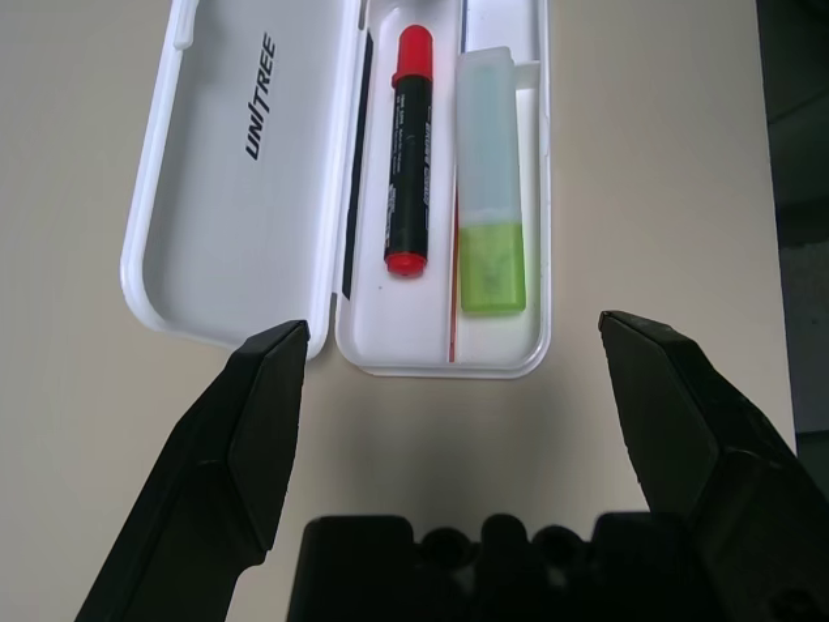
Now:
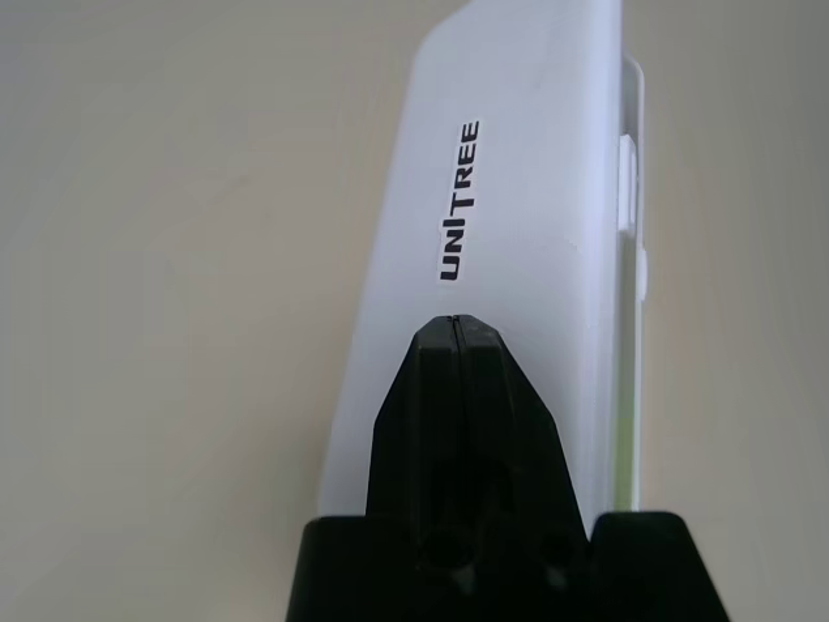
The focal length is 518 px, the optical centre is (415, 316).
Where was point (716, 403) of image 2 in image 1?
[609, 230]
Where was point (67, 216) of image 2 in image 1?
[90, 159]
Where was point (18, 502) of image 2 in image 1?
[100, 374]
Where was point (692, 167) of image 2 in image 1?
[591, 52]
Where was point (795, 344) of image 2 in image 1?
[667, 179]
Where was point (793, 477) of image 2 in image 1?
[663, 273]
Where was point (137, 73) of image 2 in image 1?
[124, 30]
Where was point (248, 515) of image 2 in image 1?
hidden
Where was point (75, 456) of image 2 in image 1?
[135, 337]
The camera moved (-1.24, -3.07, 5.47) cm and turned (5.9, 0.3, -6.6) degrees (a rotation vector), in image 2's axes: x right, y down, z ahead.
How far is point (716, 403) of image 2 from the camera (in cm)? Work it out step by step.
Same point in image 1: (609, 230)
Lens distortion: small
Without the rotation = (609, 230) rotated by (-5.9, -0.3, 6.6) degrees = (610, 306)
Shift in x = 610 − 716 = -106 px
Pixels from centre = 610 − 415 = 195 px
Depth = (focal length × move right − pixels from centre × move ahead) ÷ shift = (518 × (-1.24) − 195 × 5.47) ÷ (-106) = (-642.32 − 1066.65) ÷ (-106) = -1708.97 ÷ (-106) = 16.1 cm
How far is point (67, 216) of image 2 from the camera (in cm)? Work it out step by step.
Same point in image 1: (90, 159)
Lens distortion: small
Without the rotation = (90, 159) rotated by (-5.9, -0.3, 6.6) degrees = (112, 180)
Shift in x = 112 − 67 = 45 px
Pixels from centre = 112 − 415 = -303 px
Depth = (focal length × move right − pixels from centre × move ahead) ÷ shift = (518 × (-1.24) − (-303) × 5.47) ÷ 45 = (-642.32 − (-1657.41)) ÷ 45 = 1015.09 ÷ 45 = 22.6 cm
